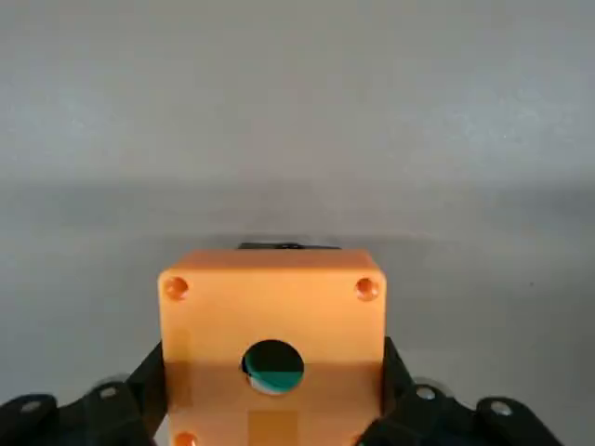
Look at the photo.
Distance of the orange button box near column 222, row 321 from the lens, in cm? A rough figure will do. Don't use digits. twelve centimetres
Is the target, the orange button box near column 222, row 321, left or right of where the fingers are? left
